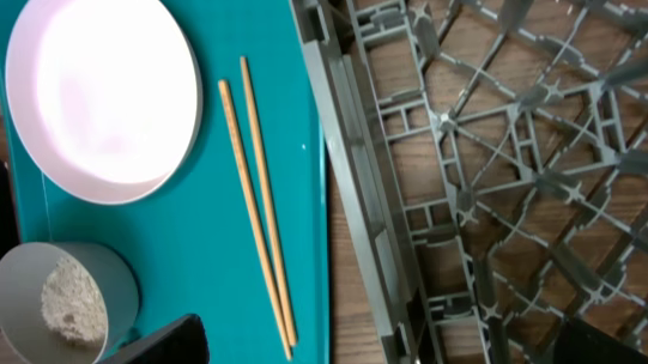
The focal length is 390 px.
What is the two-direction offset between the gripper axis and the white cup (mm)? Reply in plain English.

287 mm to the left and 206 mm down to line up with the white cup.

What is the remaining forward travel for the fingers to reach the white cup (mm)? Tell me briefly.

179 mm along the approach axis.

